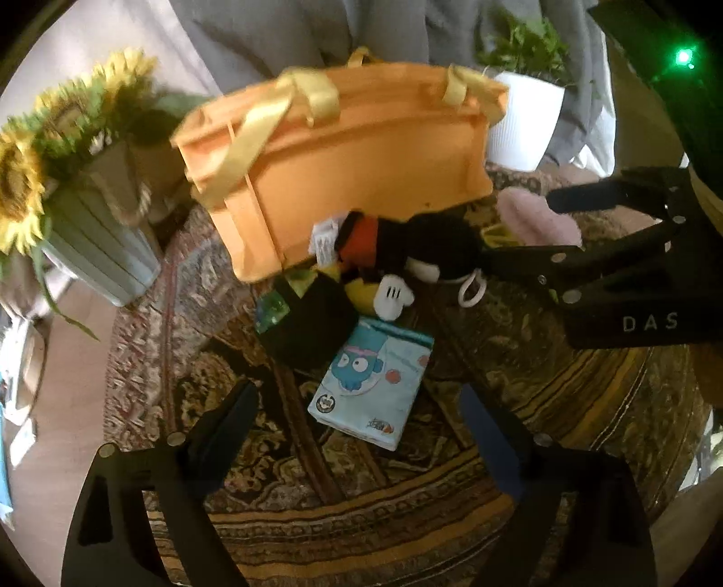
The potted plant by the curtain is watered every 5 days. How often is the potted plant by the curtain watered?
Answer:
Every 5 days
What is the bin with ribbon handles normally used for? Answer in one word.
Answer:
Storage
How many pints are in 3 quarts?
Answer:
There are 6 pints in 3 quarts.
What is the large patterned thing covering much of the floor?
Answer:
A rug
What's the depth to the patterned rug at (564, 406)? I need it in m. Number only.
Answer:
0.145
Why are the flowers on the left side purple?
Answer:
They're yellow, not purple.
